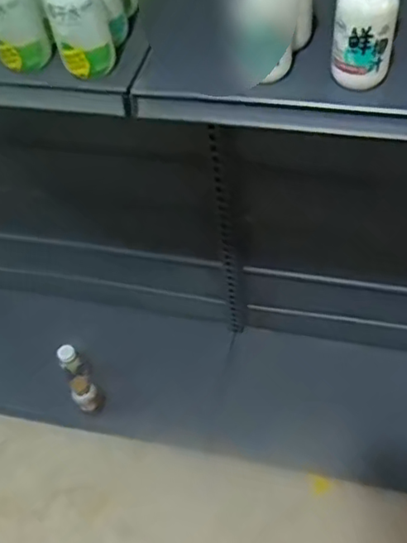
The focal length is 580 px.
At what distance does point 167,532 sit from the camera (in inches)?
53.37

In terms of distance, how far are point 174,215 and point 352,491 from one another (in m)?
0.77

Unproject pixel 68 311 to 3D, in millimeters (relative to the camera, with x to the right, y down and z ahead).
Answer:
(-403, 122, 1760)

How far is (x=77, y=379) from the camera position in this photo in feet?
4.58

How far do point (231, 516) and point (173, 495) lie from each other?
0.15 metres

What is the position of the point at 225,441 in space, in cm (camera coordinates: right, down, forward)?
(6.9, 53.8, 179.7)

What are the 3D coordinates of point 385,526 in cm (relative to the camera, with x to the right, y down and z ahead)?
(40.4, 56.2, 122.2)

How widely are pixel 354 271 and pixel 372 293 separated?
2.87 inches

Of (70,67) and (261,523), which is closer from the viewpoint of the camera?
(70,67)

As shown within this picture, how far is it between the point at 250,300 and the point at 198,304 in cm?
18.6

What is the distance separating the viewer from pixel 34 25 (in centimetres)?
70.9

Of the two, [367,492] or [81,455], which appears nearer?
[367,492]

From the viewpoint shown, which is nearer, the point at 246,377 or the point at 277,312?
the point at 277,312

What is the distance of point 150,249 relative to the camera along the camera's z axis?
5.061 ft

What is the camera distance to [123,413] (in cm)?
180.2

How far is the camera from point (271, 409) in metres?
1.77

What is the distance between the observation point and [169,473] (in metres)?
1.41

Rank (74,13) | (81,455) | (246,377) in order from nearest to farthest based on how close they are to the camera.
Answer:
(74,13) → (81,455) → (246,377)

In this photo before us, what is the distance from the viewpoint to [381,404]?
1.64m

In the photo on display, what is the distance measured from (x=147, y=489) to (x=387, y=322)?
2.437 ft

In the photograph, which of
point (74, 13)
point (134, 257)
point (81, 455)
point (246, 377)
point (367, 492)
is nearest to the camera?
point (74, 13)

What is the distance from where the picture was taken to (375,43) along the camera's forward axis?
23.38 inches

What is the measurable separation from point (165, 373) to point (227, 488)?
0.52m
